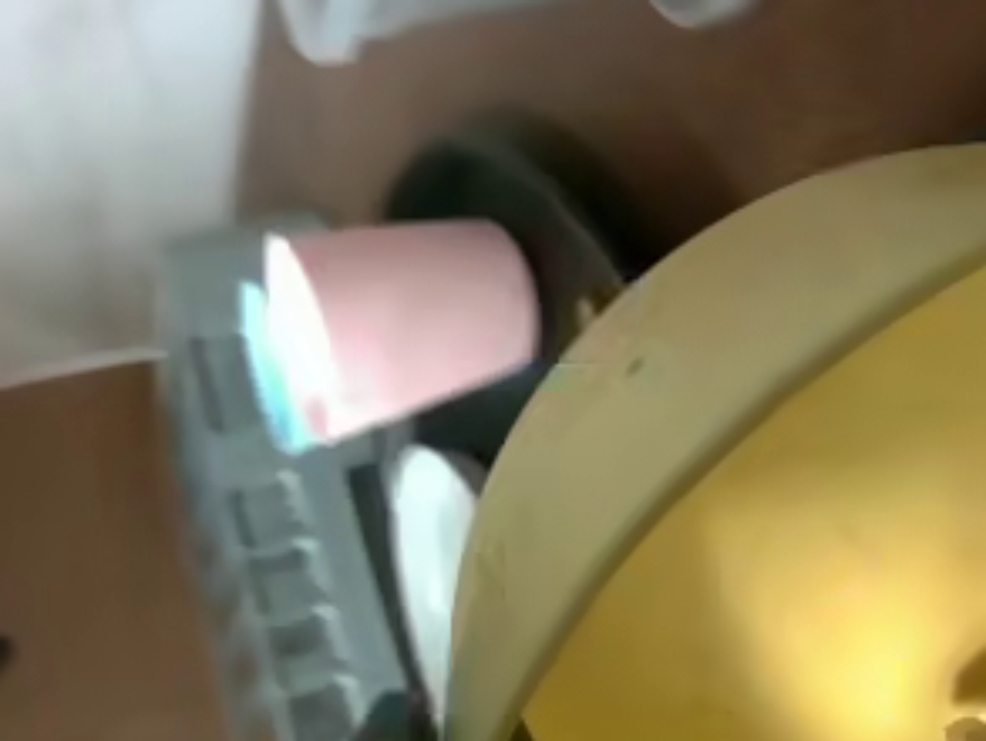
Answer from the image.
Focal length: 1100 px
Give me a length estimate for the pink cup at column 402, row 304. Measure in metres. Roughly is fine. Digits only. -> 0.10
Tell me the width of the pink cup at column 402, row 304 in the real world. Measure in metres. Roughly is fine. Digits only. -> 0.07
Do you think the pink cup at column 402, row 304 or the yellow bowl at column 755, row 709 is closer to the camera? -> yellow bowl
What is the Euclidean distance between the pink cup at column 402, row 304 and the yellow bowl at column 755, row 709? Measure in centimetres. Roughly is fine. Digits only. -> 25
